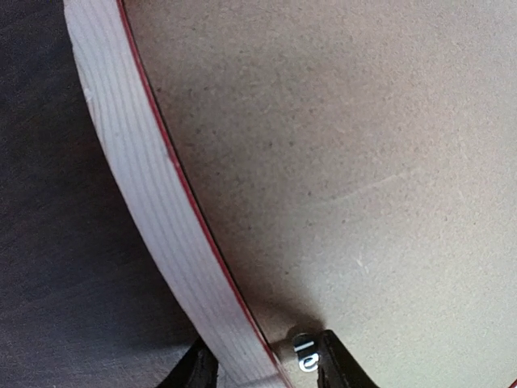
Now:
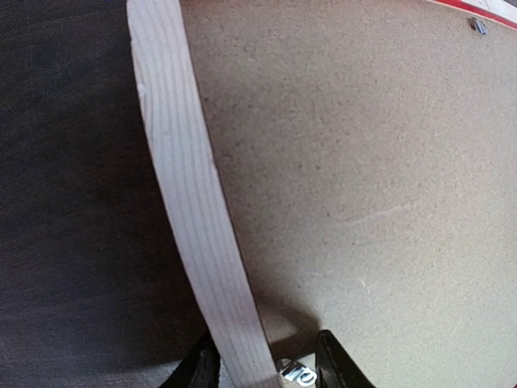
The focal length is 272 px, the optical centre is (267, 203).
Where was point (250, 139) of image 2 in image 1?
[211, 123]
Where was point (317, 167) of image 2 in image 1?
[291, 143]
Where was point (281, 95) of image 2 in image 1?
[240, 70]
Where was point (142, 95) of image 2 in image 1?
[89, 100]
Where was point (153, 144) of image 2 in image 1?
[107, 147]
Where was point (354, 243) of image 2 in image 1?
[343, 221]
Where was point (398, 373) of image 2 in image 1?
[410, 350]
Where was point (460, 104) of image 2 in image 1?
[457, 55]
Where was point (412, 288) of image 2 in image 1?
[417, 263]
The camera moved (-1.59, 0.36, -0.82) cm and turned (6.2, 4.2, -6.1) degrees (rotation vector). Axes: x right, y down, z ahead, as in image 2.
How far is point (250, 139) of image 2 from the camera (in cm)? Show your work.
In image 1: (211, 123)
Lens distortion: small
Without the rotation = (211, 123) rotated by (-6.2, -4.2, 6.1) degrees = (199, 147)
Parallax in x = 199 − 250 = -51 px
Pixels from centre = 199 − 267 = -68 px
Depth = (focal length × move right − pixels from centre × move ahead) ÷ parallax = (272 × (-1.59) − (-68) × (-0.82)) ÷ (-51) = (-432.48 − 55.76) ÷ (-51) = -488.24 ÷ (-51) = 9.6 cm
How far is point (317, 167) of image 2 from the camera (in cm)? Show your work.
In image 1: (291, 143)
Lens distortion: small
Without the rotation = (291, 143) rotated by (-6.2, -4.2, 6.1) degrees = (275, 175)
Parallax in x = 275 − 317 = -42 px
Pixels from centre = 275 − 267 = 8 px
Depth = (focal length × move right − pixels from centre × move ahead) ÷ parallax = (272 × (-1.59) − 8 × (-0.82)) ÷ (-42) = (-432.48 − (-6.56)) ÷ (-42) = -425.92 ÷ (-42) = 10.1 cm
